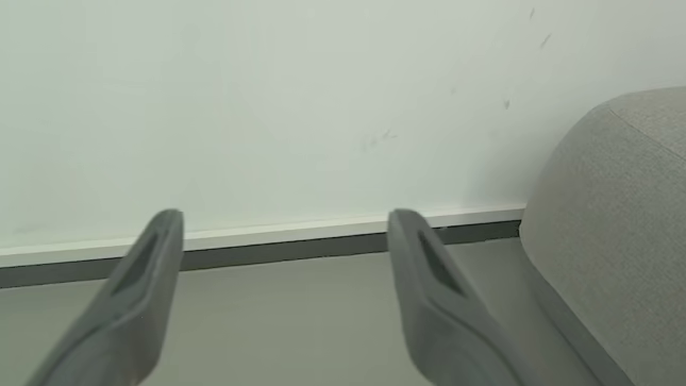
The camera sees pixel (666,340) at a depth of 52.7 cm.
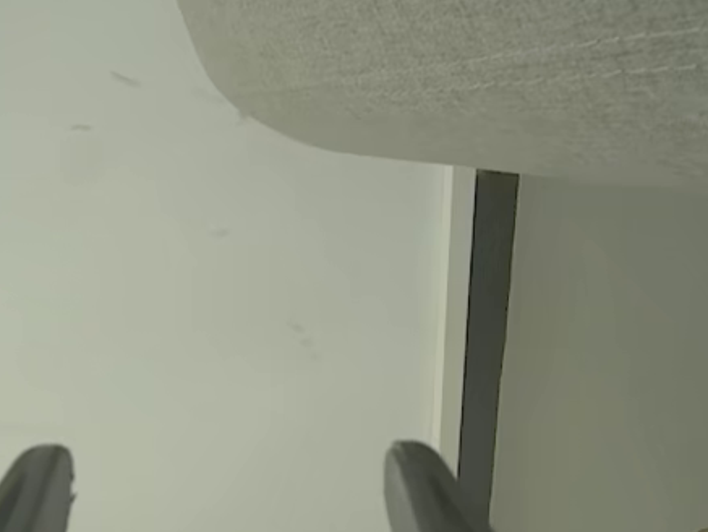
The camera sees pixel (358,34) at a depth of 26.8 cm.
